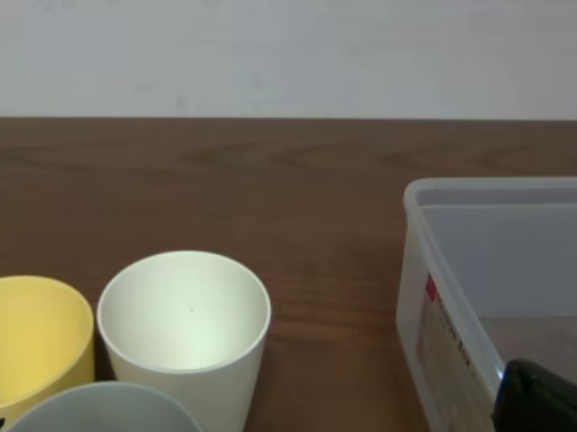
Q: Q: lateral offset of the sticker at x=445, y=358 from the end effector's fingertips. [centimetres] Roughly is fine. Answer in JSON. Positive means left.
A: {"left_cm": -10}
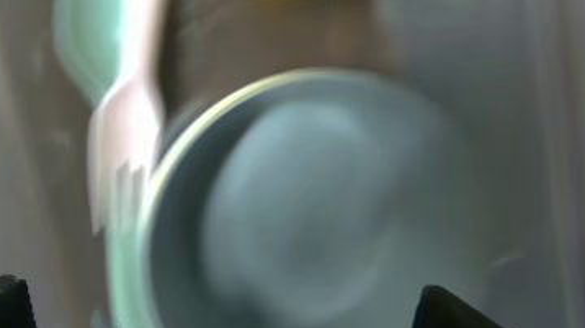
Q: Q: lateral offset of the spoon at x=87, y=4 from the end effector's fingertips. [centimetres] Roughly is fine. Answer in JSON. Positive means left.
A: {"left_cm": 5}
